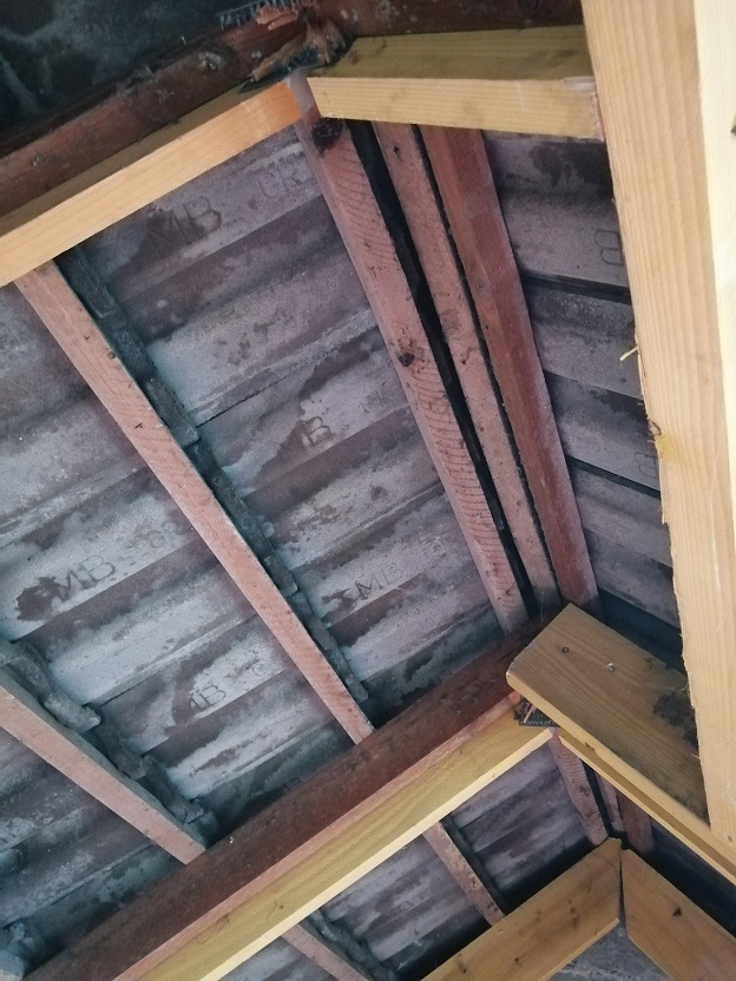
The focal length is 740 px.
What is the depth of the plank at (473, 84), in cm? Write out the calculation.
Edge pixels: (308, 82), (594, 82)
Real size ≈ 21.0 cm
Size in pixels = 594 - 308 = 286 px
Depth = focal length * real size / size in pixels = 740 * 21.0 / 286 = 54.3 cm
